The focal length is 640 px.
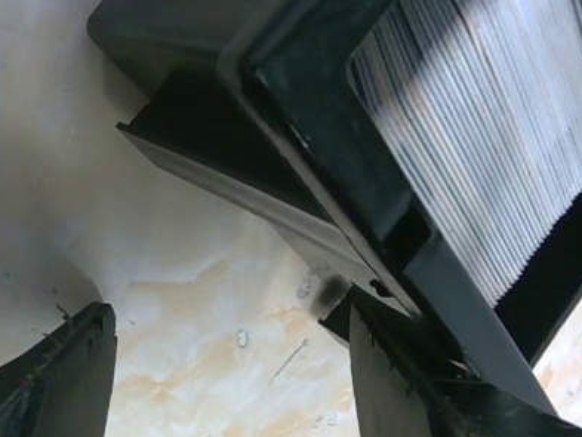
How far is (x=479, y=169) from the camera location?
108 millimetres

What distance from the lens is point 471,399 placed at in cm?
9.6

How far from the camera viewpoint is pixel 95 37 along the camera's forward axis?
0.129 metres

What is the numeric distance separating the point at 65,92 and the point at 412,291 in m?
0.084

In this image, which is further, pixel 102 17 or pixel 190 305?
pixel 190 305

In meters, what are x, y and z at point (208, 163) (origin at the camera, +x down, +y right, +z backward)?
(-0.009, -0.014, -0.105)

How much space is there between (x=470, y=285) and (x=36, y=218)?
91 mm

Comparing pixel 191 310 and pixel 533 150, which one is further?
pixel 191 310

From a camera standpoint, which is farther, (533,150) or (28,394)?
(533,150)

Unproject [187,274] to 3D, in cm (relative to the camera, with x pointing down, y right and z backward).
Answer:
(1.5, -2.7, -16.4)

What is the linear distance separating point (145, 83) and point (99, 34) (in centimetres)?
1.3

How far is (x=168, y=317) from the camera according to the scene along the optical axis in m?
0.165

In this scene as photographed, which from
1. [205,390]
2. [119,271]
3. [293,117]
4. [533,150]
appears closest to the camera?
[293,117]

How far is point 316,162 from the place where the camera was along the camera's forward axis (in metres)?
0.074

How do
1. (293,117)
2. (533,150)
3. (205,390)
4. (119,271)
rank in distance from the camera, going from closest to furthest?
(293,117) < (533,150) < (119,271) < (205,390)

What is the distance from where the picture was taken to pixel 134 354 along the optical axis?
0.529 feet

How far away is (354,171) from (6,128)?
8.3 cm

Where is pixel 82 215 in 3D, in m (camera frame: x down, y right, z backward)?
(-0.001, -0.048, -0.142)

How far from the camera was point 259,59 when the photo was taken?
0.219 feet

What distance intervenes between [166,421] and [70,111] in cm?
9.0

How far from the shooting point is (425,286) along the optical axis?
0.091 m

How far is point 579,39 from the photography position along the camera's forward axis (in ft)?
0.370

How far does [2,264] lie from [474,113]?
0.099 m
